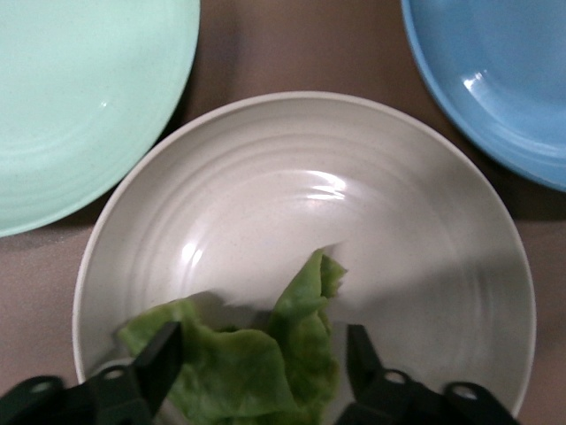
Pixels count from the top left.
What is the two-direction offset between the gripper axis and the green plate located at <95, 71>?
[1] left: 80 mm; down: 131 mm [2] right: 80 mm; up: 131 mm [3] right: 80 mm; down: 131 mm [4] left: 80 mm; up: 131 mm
4
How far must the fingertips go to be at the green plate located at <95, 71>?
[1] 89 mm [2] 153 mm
2
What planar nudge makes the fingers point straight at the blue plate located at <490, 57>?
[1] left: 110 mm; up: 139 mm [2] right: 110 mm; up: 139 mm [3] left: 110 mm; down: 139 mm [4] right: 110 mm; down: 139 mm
2
